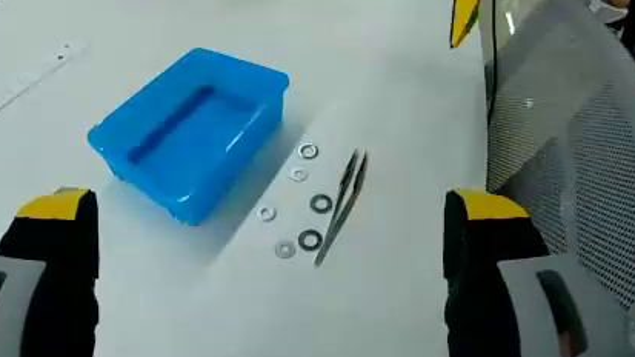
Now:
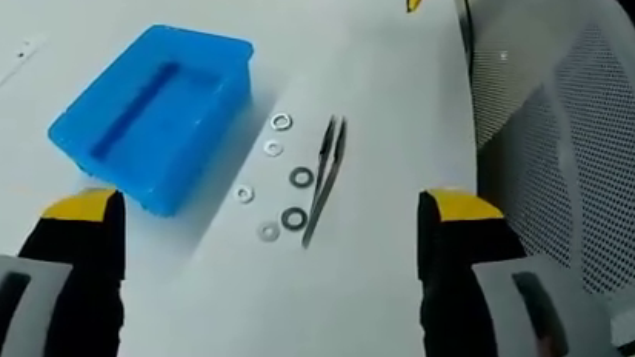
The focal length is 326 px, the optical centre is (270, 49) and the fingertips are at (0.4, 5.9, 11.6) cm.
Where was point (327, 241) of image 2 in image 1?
[342, 263]
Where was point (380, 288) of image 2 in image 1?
[390, 311]
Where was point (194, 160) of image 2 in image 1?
[224, 177]
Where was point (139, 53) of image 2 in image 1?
[179, 72]
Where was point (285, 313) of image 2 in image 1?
[292, 324]
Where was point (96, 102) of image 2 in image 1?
[136, 113]
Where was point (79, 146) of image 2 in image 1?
[115, 151]
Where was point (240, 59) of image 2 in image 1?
[276, 89]
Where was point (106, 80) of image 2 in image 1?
[147, 95]
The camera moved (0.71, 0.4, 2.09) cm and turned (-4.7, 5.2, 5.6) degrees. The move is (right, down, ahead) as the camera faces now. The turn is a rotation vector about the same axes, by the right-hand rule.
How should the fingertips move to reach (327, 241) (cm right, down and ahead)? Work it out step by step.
In image 1: (342, 263)
Lens distortion: too large to triangulate
Depth ~ 19.6 cm
Right of the camera ~ 4.0 cm
Down from the camera ~ 13.4 cm
Offset = (right, down, depth) - fingertips = (4.0, 13.4, 19.6) - (0.4, 5.9, 11.6) = (3.6, 7.5, 8.0) cm
Between the fingers? no
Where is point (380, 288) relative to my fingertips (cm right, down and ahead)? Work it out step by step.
In image 1: (390, 311)
Lens distortion: too large to triangulate
Depth ~ 16.2 cm
Right of the camera ~ 7.2 cm
Down from the camera ~ 15.7 cm
Offset = (right, down, depth) - fingertips = (7.2, 15.7, 16.2) - (0.4, 5.9, 11.6) = (6.8, 9.8, 4.6) cm
Between the fingers? no
